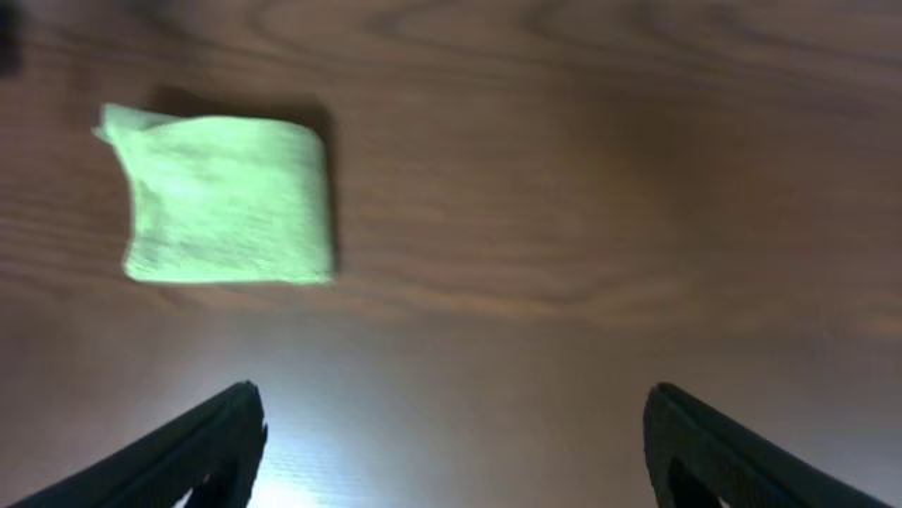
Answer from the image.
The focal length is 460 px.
**Which way should the end effector shift to line up with the cloth at pixel [223, 171], left or right? Answer in a sentence.**
It's left for the cloth at pixel [223, 171].

**How much more forward travel do the fingers need to be level with the cloth at pixel [223, 171]? Tell me briefly.**
9.9 inches.

